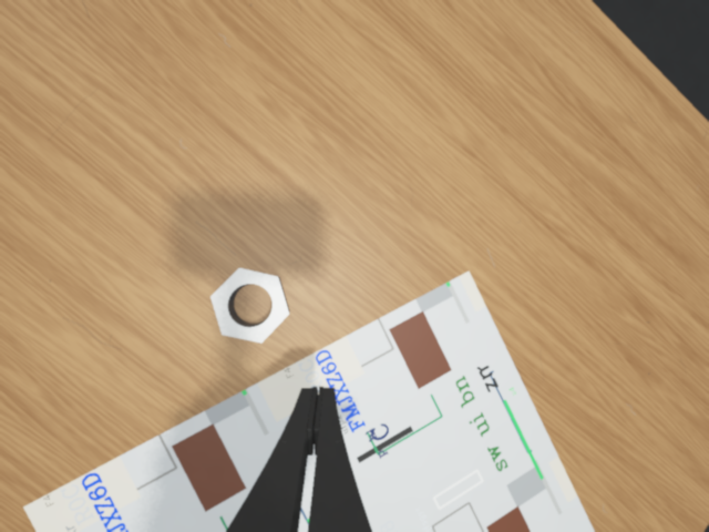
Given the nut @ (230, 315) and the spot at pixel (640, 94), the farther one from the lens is the spot at pixel (640, 94).
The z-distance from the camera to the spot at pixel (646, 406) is twenty-six centimetres.
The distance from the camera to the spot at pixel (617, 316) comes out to twenty-six centimetres.
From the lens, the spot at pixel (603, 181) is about twenty-seven centimetres away.
